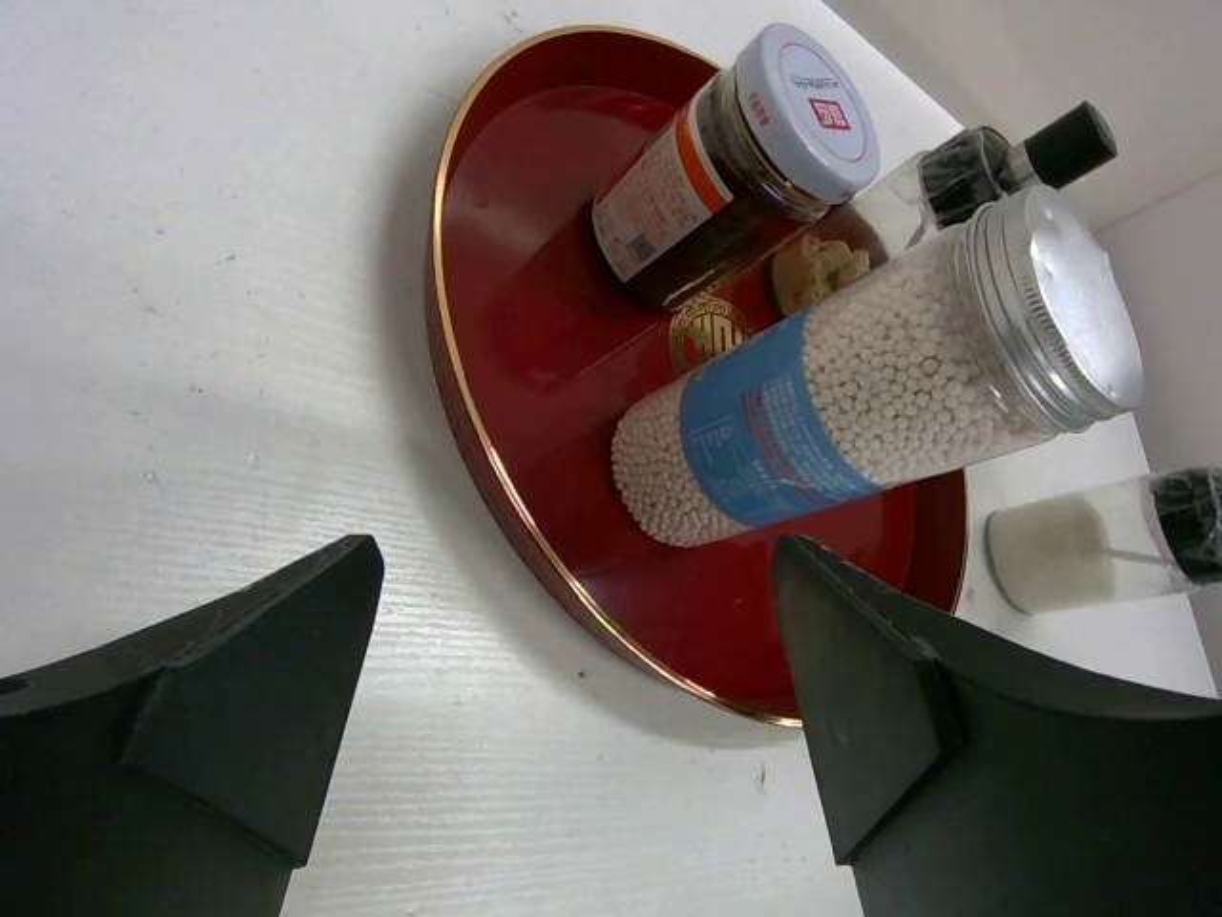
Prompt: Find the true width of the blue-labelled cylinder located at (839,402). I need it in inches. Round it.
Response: 2 inches

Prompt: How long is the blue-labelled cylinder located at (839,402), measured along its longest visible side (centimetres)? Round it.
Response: 15 centimetres

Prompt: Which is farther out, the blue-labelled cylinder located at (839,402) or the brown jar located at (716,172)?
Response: the brown jar

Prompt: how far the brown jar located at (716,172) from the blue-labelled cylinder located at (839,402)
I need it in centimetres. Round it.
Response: 10 centimetres

